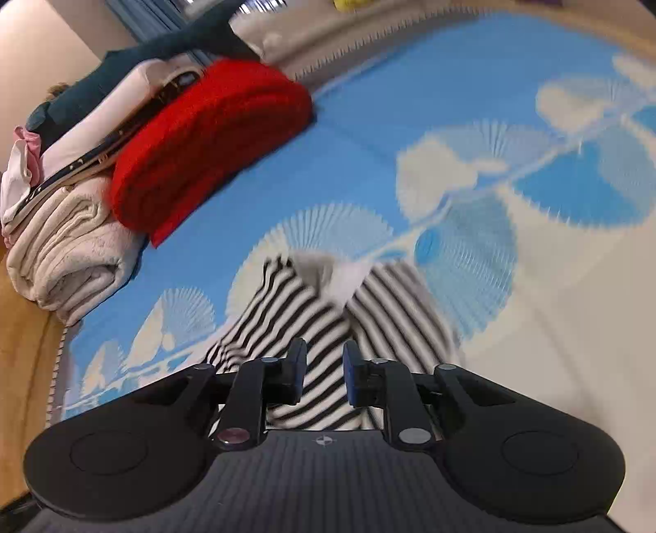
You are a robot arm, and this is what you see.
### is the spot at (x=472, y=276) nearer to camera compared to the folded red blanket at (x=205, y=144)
Yep.

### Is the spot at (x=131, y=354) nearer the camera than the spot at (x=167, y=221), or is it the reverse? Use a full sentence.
Weighing the spot at (x=131, y=354) against the spot at (x=167, y=221) for camera distance, the nearer is the spot at (x=131, y=354).

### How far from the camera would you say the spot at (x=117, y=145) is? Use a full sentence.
The distance from the camera to the spot at (x=117, y=145) is 633 millimetres.

